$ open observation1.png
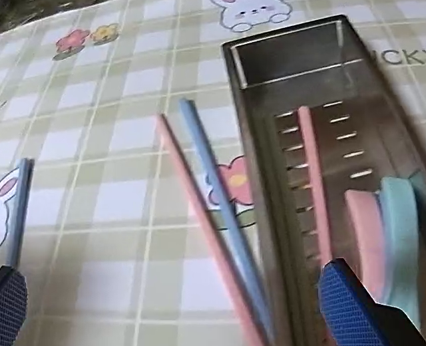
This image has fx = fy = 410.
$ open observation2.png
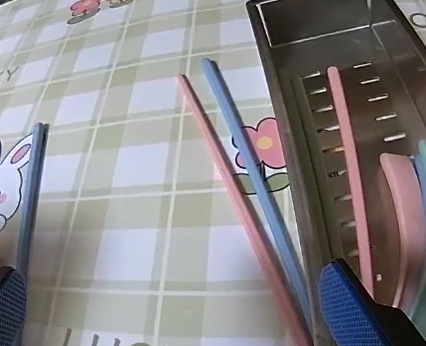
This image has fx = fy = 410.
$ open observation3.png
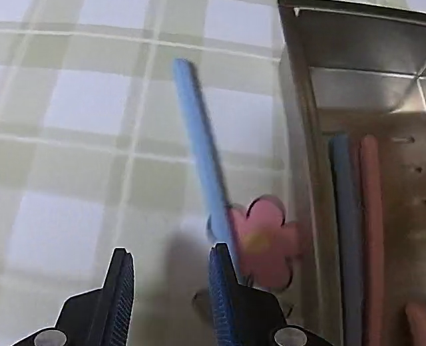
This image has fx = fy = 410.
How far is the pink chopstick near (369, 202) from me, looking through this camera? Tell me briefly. Approximately 6.6 in.
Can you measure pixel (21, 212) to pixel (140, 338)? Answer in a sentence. That's roughly 2.7 in.
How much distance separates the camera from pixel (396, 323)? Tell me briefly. Depth: 6.0 in.
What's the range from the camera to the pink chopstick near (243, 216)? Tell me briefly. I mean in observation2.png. Estimated at 8.8 in.
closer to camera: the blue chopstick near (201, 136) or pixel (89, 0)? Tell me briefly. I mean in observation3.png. Looks like the blue chopstick near (201, 136).
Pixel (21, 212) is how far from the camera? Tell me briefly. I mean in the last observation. 6.0 in.
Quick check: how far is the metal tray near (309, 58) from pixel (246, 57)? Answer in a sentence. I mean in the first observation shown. That's roughly 1.9 in.
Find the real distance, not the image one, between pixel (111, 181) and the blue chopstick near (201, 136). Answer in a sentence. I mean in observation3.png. I get 1.7 in.
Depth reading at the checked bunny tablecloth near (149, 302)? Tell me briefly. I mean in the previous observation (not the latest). 8.2 in, roughly.
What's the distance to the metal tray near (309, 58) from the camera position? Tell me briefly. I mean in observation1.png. Somewhere near 11.8 in.
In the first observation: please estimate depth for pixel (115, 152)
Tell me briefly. 11.9 in.
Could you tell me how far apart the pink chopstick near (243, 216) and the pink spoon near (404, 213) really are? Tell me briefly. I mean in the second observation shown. Estimated: 3.4 in.
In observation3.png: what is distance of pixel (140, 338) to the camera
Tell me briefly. 5.6 in, roughly.
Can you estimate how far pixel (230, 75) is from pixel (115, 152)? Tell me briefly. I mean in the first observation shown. 4.1 in or so.
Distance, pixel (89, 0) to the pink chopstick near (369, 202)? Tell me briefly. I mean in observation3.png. ~6.8 in
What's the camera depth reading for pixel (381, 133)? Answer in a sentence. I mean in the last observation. I'd say 7.4 in.
